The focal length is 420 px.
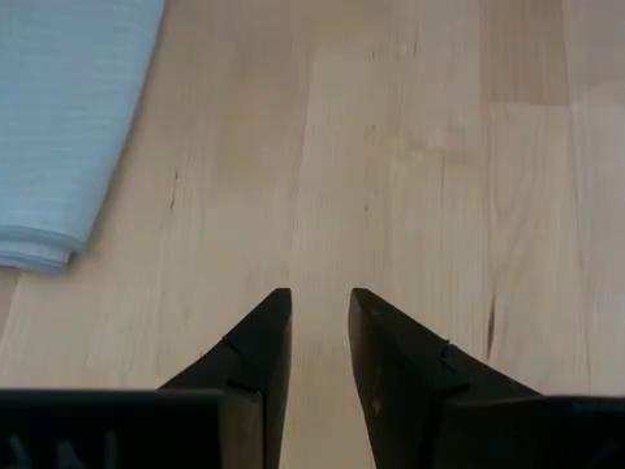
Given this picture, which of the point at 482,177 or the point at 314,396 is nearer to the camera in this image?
the point at 314,396

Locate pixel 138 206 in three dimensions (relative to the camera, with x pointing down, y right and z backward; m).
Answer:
(-0.015, -0.092, -0.218)

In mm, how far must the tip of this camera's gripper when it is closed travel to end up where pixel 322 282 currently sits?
95

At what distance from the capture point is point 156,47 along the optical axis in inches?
9.76

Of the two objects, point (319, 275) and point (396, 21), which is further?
point (396, 21)

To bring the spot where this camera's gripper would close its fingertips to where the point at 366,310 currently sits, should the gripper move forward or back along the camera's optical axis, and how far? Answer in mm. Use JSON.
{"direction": "back", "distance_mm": 19}

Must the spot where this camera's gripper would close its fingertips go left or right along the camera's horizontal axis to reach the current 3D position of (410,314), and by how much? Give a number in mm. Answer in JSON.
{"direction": "right", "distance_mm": 43}

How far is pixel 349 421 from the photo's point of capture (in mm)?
187

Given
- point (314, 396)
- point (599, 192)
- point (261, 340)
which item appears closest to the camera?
point (261, 340)

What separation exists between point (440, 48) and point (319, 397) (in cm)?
20.1

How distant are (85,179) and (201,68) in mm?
92

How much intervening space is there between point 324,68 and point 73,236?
165 mm

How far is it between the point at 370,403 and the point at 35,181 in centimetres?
22.2

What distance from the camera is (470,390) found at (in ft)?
0.197

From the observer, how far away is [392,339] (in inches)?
2.99

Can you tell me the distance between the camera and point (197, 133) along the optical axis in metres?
0.230

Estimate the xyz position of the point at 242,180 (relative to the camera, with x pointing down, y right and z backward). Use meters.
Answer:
(-0.029, -0.037, -0.222)

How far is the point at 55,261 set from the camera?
20.2 centimetres

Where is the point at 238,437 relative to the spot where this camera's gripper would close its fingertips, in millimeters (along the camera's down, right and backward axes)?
(1, -10, 67)

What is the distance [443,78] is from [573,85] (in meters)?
0.070

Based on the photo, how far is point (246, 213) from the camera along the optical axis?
21.6 cm

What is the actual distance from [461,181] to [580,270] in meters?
0.069

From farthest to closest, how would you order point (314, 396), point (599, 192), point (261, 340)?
point (599, 192) → point (314, 396) → point (261, 340)

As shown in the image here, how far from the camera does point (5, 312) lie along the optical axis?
0.659ft

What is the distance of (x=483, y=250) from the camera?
210 millimetres

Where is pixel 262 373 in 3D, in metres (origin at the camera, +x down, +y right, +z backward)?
(0.021, -0.008, -0.063)
